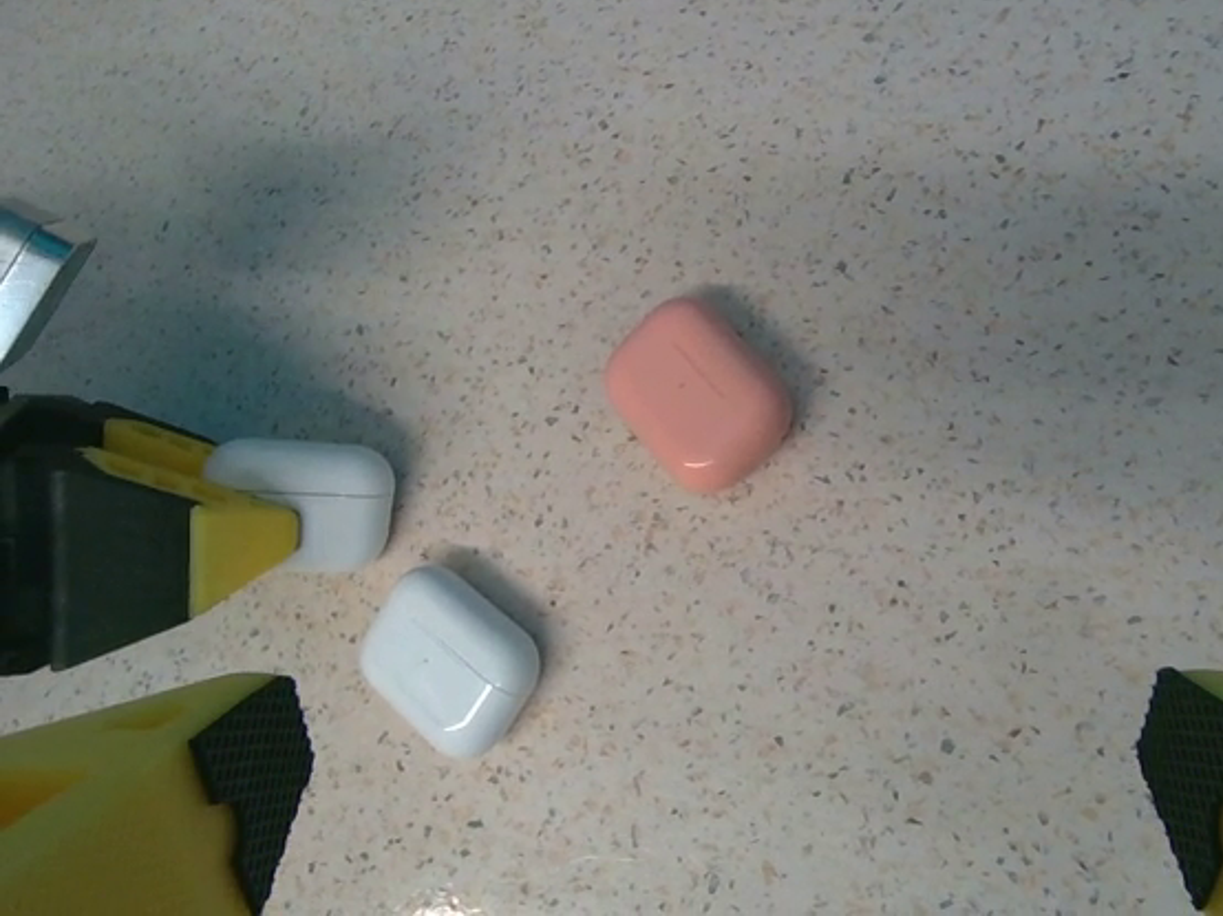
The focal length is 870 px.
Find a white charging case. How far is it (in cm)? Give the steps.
Position in the image: (444, 656)
Edge pixels: (402, 715), (494, 608)
Span in the image = √((494 − 402)² + (715 − 608)²) = 141 px
Physical span ≈ 4.3 cm
Distance = focal length × physical span / span in the image = 870 × 4.3 / 141 = 26.5 cm
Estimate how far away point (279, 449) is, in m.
0.288
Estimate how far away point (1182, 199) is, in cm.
24.6
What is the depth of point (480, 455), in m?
0.304
